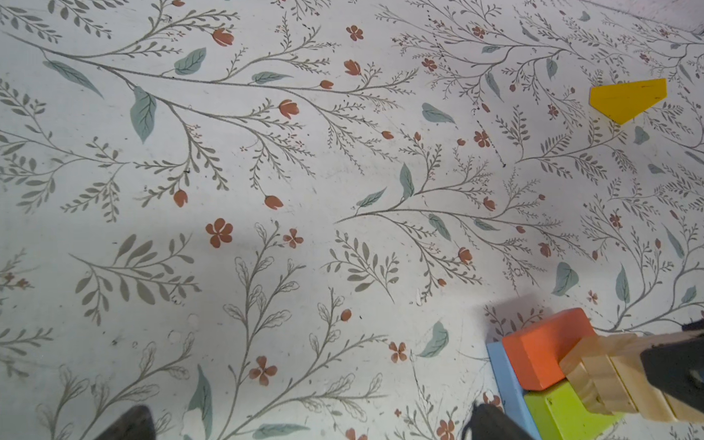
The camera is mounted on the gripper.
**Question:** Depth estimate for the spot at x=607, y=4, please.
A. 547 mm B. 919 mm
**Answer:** A

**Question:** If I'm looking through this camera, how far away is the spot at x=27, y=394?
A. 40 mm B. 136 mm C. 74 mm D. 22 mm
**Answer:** B

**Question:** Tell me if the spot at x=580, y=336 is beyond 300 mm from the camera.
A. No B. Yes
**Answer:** A

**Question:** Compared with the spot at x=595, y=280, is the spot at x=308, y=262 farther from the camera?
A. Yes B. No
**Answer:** B

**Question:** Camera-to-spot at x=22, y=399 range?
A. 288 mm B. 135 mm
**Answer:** B

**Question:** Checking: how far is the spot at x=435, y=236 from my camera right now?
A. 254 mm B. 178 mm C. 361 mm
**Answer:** A

